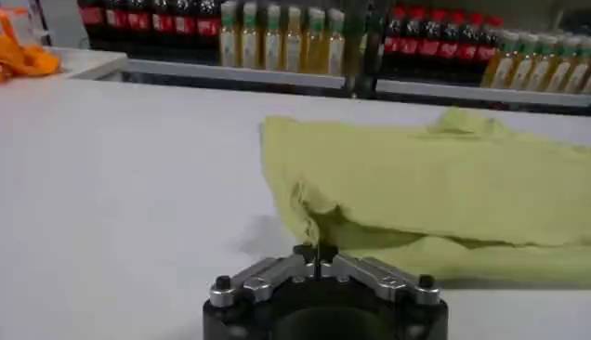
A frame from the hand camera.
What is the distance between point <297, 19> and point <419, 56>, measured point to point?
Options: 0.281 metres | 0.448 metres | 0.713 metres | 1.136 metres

0.448 metres

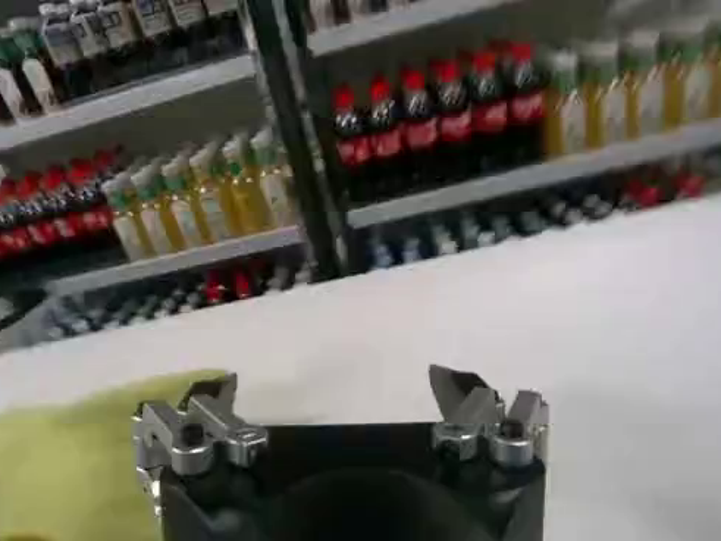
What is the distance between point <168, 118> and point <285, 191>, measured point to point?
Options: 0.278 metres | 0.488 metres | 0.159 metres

0.488 metres

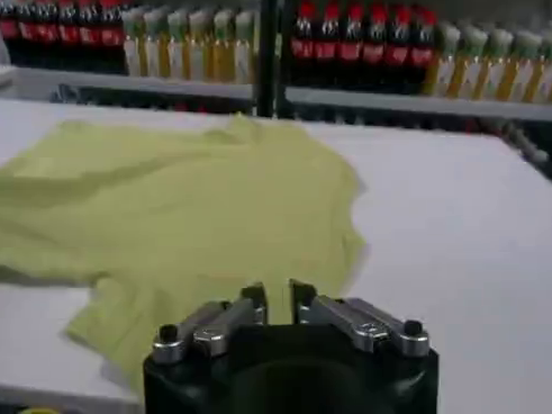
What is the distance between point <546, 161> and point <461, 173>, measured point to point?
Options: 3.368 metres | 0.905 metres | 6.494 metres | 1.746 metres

0.905 metres

